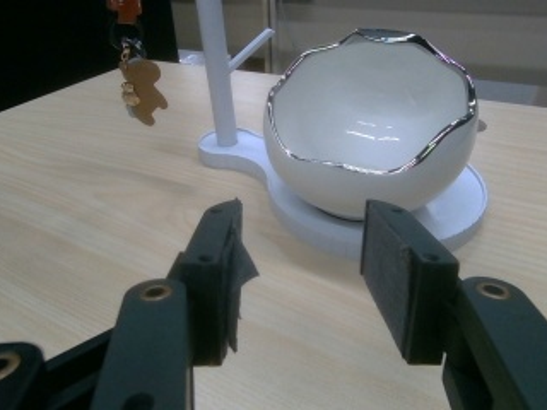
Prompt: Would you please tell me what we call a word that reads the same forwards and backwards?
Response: A palindrome.

Prompt: How much more depth does the white egg-shaped bowl @ <373, 128> have than point <426, 277>? Reply in plain English.
Response: With point <426, 277> set to zero depth, the white egg-shaped bowl @ <373, 128> sits at 21.1 centimeters.

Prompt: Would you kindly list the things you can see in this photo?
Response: I can see a bowl with a shiny wavy rim, a pale stand with a post, a hanging brown charm and a pair of dark gripper jaws on a table.

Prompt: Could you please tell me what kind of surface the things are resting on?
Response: A light wood-grain tabletop.

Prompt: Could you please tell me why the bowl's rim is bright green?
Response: The bowl's rim is actually a shiny silver color, not bright green.

Prompt: How far back from the lens is point <108, 234>? Reply in plain English.
Response: The camera is separated from point <108, 234> by 27.6 centimeters.

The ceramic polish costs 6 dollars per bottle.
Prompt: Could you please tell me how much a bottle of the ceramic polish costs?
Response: A bottle of the ceramic polish costs 6 dollars.

Prompt: What is the depth value of the brown gingerbread-shaped charm @ <142, 91>? Reply in plain English.
Response: The distance between the camera and the brown gingerbread-shaped charm @ <142, 91> comes out to 29.0 centimeters.

